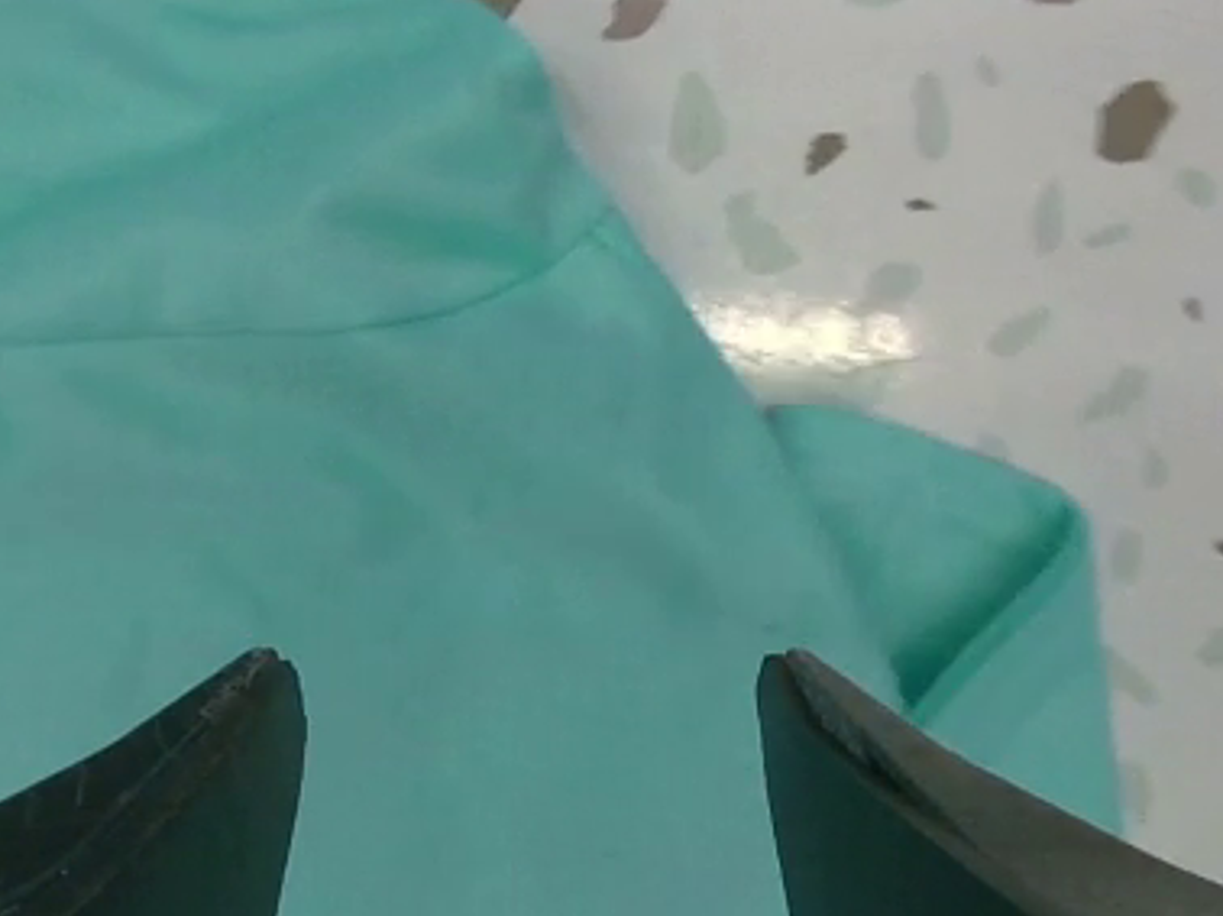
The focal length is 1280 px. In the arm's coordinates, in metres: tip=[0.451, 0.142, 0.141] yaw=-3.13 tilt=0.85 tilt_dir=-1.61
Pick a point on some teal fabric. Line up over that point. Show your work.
Teal fabric: at (182, 305)
Going straight down, the gripper lands at: (496, 597)
Gap right in the picture ≈ -0.064 m
Gap up in the picture ≈ 0.061 m
Picture right, in the arm's axes = (cos(yaw), sin(yaw)) = (cos(-3.13), sin(-3.13)) = (-1.000, -0.012)
Picture up, in the arm's axes = (-sin(yaw), cos(yaw)) = (0.012, -1.000)
Move = gap right × picture right + gap up × picture up = -0.064 × (-1.000, -0.012) + 0.061 × (0.012, -1.000) = (0.065, -0.060) m
Goal = tip + move = (0.451, 0.142) + (0.065, -0.060) = (0.516, 0.082) m
Length of the move = √(0.065² + (-0.060)²) = 0.088 m
Lined up to begin with (within 0.02 m)? 0.088 ≥ 0.02, so no
